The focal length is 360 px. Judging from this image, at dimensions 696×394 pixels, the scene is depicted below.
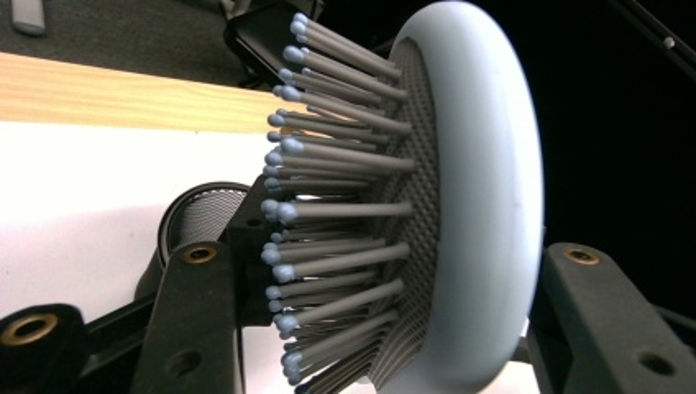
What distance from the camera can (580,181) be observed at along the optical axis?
0.940 meters

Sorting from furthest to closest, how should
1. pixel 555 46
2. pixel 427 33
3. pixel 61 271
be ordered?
1. pixel 555 46
2. pixel 61 271
3. pixel 427 33

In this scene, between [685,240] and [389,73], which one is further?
[685,240]

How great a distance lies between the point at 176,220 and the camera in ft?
0.651

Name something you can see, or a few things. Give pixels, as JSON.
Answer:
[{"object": "mesh cup", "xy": [201, 215]}]

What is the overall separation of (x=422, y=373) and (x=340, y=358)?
19 millimetres

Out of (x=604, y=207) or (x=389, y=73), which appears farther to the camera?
(x=604, y=207)

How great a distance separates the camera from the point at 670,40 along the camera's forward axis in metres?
0.798

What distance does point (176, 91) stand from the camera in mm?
409

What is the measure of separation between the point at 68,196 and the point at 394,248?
290 mm

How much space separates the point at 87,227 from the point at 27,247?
35 millimetres

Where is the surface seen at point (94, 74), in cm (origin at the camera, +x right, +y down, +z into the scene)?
(-25.6, -12.4, 35.7)

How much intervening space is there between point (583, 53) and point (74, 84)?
1084mm

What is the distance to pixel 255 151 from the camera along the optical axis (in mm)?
400

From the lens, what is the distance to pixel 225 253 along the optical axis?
79mm

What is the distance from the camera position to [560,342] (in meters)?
0.070

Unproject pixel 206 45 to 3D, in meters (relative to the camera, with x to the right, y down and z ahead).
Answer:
(-0.569, -0.611, 1.425)

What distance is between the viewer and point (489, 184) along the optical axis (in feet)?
0.197
